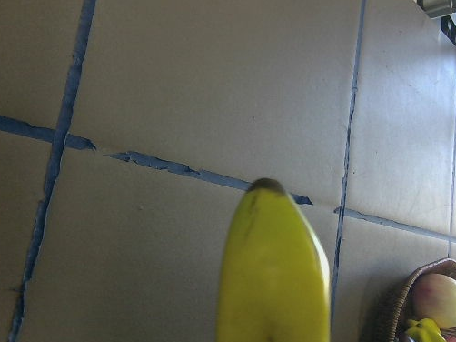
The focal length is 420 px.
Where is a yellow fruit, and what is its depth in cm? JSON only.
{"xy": [274, 289], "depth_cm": 12.3}
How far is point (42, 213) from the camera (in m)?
0.306
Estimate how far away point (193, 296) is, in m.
0.397
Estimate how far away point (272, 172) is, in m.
0.480
